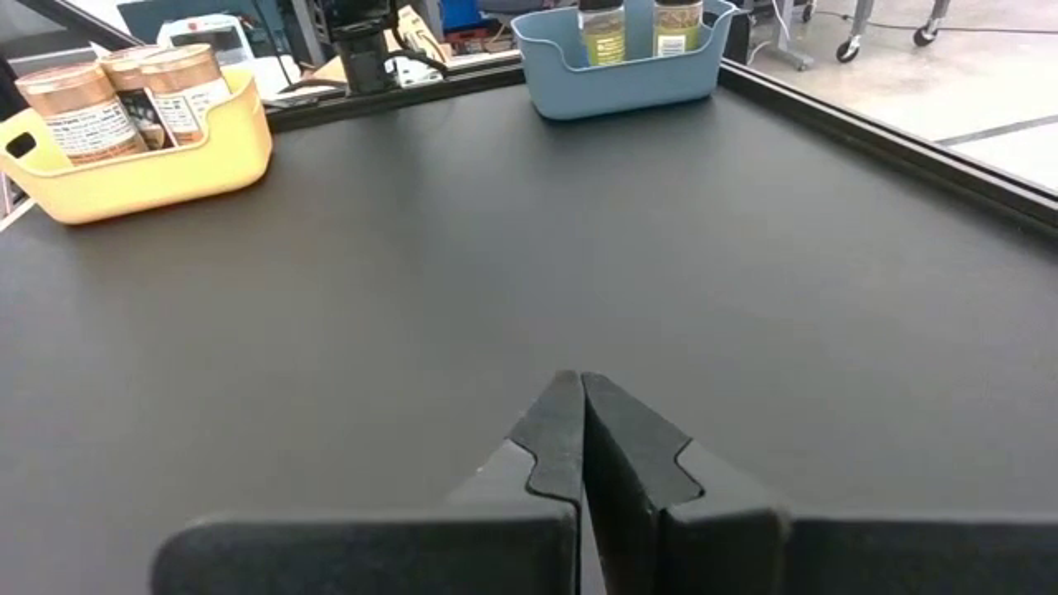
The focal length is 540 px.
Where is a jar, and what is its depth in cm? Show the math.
Position in the image: (68, 91)
Endpoints: (52, 131), (115, 96)
Apparent size = √((115 − 52)² + (131 − 96)²) = 72 px
Physical size ≈ 5.4 cm
Distance = focal length × physical size ÷ apparent size = 540 × 5.4 ÷ 72 = 40.5 cm
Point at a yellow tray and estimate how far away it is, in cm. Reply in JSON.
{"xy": [138, 182], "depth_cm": 45.1}
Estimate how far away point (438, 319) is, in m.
0.303
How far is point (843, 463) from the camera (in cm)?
20.3
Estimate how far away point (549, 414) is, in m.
0.083
